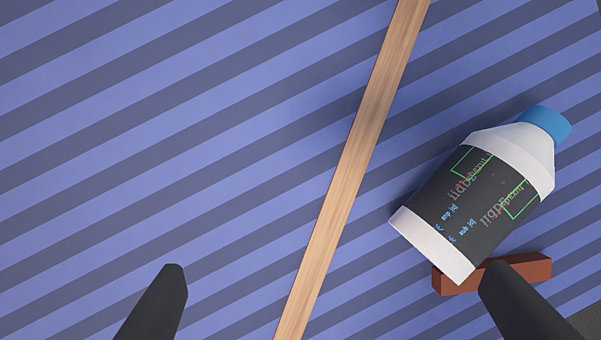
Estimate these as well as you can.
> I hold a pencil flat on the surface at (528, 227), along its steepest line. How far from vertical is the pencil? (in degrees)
90
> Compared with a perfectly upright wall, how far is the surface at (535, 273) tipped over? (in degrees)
90
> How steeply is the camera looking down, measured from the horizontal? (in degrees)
78
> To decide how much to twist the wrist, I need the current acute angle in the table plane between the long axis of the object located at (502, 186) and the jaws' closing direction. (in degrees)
47
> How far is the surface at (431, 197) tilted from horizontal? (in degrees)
71
